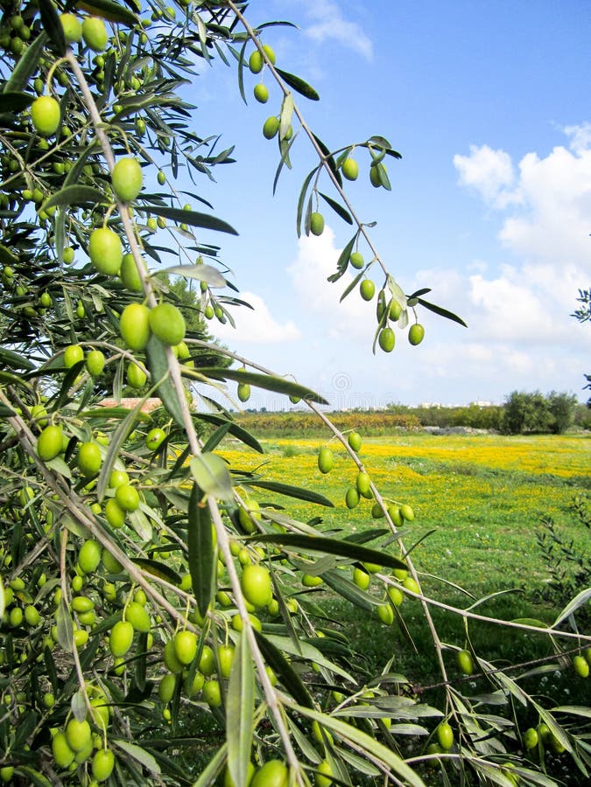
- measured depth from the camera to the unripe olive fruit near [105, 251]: 0.36 meters.
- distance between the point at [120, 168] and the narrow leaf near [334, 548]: 0.18 meters.
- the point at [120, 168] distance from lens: 0.35 meters.
